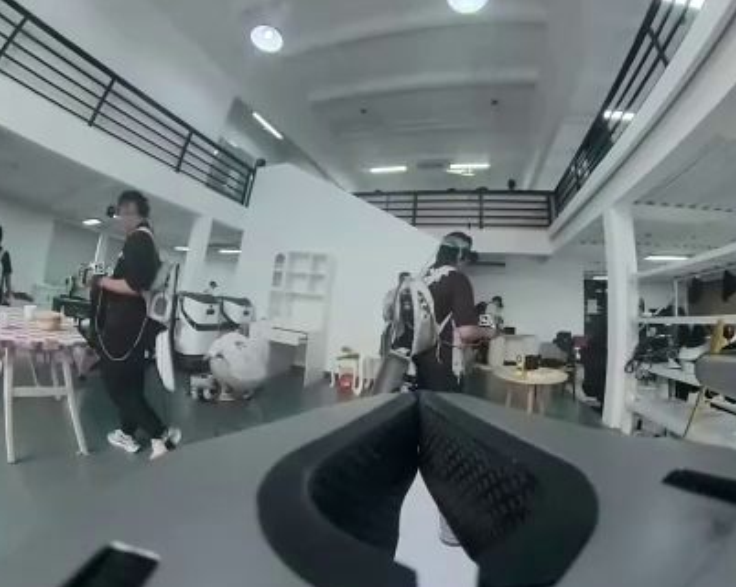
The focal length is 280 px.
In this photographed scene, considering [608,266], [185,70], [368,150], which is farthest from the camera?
[368,150]

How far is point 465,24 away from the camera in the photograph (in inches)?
163.61

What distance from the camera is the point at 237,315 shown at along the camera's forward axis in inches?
207.35

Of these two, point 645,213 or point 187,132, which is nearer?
point 645,213

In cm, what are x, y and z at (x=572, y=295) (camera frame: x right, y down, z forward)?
(544.3, 18.7, 625.6)

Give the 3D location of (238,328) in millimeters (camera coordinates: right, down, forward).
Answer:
(-2462, 691, 5232)

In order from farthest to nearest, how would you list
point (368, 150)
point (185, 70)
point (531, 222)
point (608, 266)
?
1. point (368, 150)
2. point (531, 222)
3. point (185, 70)
4. point (608, 266)

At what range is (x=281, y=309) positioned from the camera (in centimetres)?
518.2

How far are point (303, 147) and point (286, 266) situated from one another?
4767 millimetres

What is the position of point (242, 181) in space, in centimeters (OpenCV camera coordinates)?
(-308.8, -259.1, 620.8)

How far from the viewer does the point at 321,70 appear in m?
6.189

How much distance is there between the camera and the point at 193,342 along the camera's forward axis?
4.234 metres

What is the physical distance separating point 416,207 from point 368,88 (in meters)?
3.792

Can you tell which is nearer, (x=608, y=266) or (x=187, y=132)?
(x=608, y=266)

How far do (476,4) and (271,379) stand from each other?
22.363 feet

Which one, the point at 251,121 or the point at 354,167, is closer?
the point at 251,121

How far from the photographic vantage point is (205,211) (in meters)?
5.174

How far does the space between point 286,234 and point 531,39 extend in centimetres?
713.2

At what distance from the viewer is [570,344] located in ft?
18.592

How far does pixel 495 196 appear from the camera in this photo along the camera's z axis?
6.215 metres

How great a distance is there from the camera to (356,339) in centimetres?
481.8

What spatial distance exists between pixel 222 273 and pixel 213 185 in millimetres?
3538

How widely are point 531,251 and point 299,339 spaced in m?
5.370
